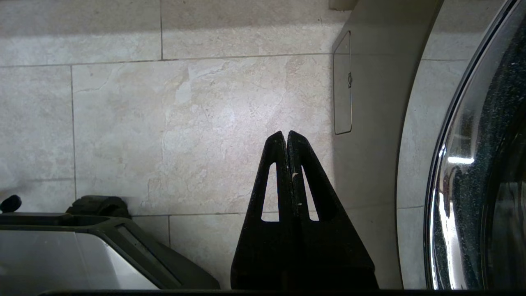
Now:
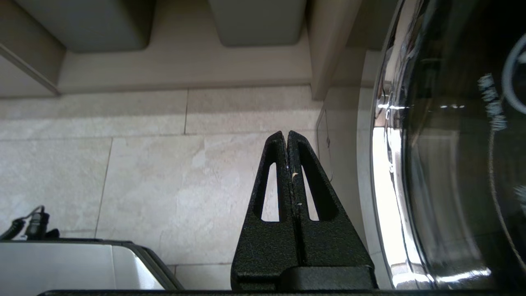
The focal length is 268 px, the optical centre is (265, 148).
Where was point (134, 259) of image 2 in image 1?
[105, 247]
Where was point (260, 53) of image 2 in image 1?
out of view
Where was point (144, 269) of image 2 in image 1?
[118, 257]
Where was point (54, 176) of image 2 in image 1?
[11, 117]
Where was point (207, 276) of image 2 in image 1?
[204, 226]
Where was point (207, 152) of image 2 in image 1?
[193, 84]
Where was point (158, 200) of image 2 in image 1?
[140, 145]
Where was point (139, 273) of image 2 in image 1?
[113, 261]
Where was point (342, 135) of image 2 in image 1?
[376, 82]
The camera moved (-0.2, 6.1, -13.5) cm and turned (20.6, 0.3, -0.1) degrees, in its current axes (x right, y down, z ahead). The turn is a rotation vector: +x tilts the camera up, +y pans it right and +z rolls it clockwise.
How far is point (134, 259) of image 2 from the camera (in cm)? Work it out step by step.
In image 1: (105, 247)
Lens distortion: small
With the camera's turn undone = (105, 247) rotated by (-20.6, -0.3, 0.1) degrees = (64, 380)
Disparity in y = 380 - 259 = 121 px
Pixels from centre = 380 - 148 = 232 px
Depth = (focal length · move down - pixels from centre · move ahead) / disparity = (268 · 6.1 - 232 · (-13.5)) / 121 = (1634.8 - (-3132)) / 121 = 4766.8 / 121 = 39.4 cm
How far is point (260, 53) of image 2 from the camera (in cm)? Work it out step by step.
In image 1: out of view, so can't triangulate
Depth by eye ≈ 77.5 cm
